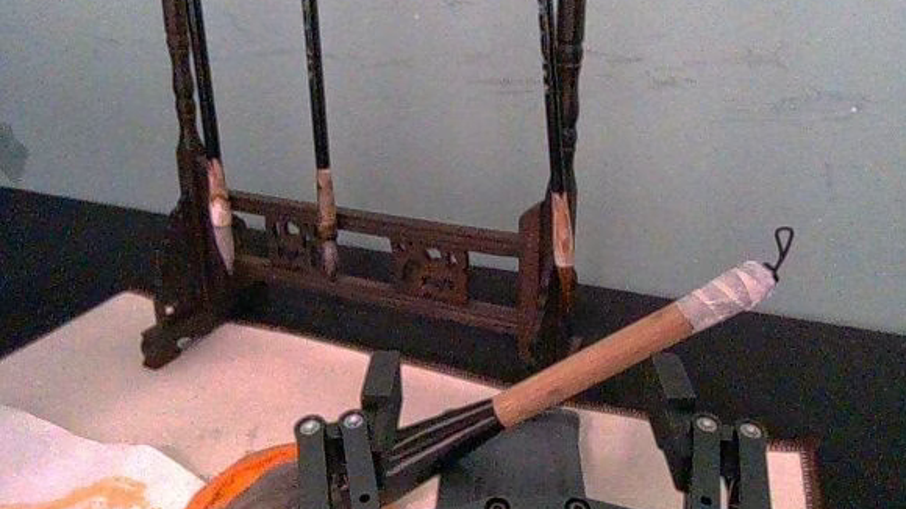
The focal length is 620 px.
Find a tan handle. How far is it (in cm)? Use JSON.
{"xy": [741, 286], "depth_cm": 22.0}
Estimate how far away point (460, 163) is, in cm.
52.1
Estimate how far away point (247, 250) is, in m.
0.414
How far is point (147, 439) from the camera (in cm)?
34.2
